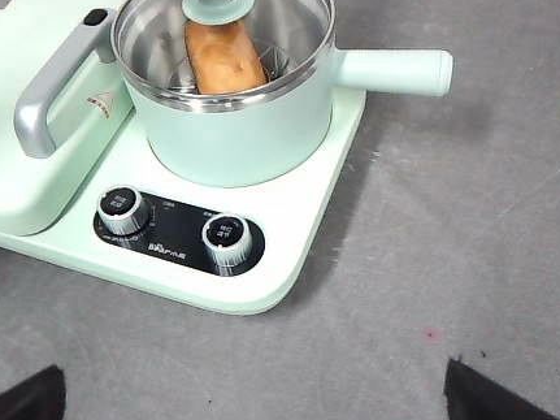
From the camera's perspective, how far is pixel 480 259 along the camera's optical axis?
45.8 centimetres

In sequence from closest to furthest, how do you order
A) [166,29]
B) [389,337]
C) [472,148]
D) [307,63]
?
[307,63]
[389,337]
[166,29]
[472,148]

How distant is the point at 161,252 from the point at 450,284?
21.7 centimetres

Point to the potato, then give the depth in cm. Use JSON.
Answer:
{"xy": [225, 56], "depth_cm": 41.0}

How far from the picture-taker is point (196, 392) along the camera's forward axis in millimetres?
410

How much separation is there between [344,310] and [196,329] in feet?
0.372

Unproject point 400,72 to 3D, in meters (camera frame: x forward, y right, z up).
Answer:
(0.419, 0.084, 0.096)

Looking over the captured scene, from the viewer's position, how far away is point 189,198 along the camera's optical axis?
1.460 feet

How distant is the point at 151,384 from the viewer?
415 millimetres

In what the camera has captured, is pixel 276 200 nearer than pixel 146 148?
Yes

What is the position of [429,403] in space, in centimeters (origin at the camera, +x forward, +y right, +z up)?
(39.5, 10.1, -13.1)

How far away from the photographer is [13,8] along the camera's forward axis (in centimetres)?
54.9

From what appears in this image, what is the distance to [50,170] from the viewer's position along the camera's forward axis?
1.403 feet

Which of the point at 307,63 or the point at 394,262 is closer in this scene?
the point at 307,63

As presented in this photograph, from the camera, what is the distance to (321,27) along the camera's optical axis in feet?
1.409

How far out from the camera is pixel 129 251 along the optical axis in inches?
16.45

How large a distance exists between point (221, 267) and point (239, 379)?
83mm

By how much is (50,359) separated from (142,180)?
15.4cm
